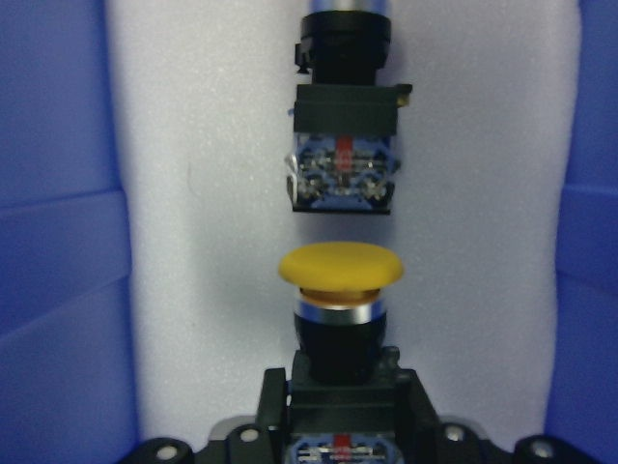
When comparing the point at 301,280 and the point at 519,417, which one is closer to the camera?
the point at 301,280

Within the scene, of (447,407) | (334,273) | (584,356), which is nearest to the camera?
(334,273)

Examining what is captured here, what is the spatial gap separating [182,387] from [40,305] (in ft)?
0.258

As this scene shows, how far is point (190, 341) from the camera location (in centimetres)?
18.3

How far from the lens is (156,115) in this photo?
0.553 feet

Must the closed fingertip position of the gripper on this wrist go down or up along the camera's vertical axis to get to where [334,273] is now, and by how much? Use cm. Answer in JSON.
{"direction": "up", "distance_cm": 4.6}

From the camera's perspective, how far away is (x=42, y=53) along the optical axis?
0.420 feet

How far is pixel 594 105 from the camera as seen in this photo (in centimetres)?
15.6

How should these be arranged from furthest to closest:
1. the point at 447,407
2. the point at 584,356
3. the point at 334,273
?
the point at 447,407 → the point at 584,356 → the point at 334,273

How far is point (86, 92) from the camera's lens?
0.151 m

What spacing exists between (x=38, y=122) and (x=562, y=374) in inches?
8.00

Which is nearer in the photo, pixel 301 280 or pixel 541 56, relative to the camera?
pixel 301 280

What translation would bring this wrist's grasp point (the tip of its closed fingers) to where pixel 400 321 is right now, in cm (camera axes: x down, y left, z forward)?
(-2.2, -2.4, 2.1)

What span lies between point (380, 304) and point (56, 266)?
0.317 feet

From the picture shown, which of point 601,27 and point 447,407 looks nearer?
point 601,27

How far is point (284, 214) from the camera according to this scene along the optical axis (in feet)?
0.574

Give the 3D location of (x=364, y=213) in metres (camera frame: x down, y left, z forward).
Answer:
(-0.007, -0.017, 0.147)

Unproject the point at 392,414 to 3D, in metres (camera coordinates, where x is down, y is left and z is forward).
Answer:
(0.052, -0.023, 0.130)

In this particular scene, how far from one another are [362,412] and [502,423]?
0.088m

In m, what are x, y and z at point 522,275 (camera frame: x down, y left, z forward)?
(0.017, -0.084, 0.178)

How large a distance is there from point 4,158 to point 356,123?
0.097 metres

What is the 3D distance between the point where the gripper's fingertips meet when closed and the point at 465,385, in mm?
57

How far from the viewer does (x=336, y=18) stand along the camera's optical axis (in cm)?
13.3

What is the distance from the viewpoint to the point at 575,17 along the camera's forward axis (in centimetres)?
16.2

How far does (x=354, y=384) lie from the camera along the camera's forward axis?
13.7cm

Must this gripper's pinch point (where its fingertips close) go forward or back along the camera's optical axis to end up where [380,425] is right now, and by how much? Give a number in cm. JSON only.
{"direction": "back", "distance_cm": 2.9}

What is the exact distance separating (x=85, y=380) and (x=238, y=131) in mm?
102
